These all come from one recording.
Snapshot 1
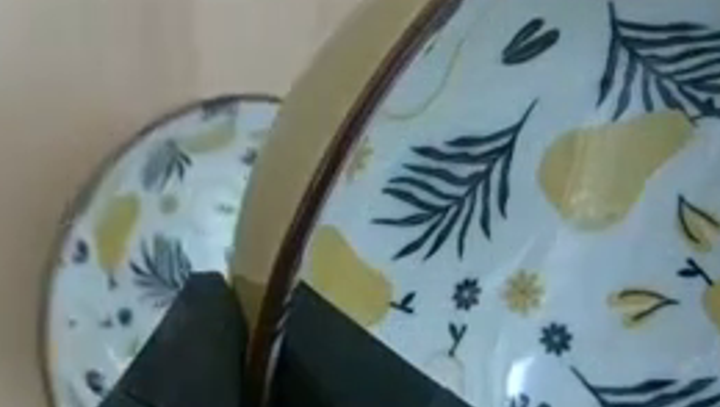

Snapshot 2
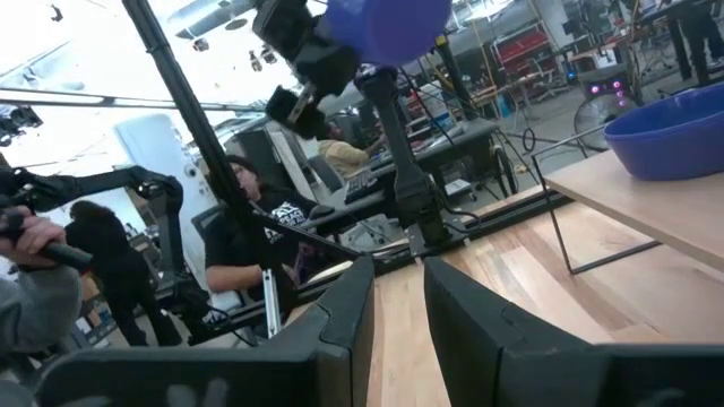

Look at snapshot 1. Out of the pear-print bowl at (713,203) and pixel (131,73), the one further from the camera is pixel (131,73).
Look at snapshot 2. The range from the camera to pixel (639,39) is 331 cm.
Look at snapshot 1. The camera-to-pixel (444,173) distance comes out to 15 cm.
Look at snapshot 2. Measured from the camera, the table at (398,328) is 57 cm away.
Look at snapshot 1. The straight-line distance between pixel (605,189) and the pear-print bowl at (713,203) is 2 cm.
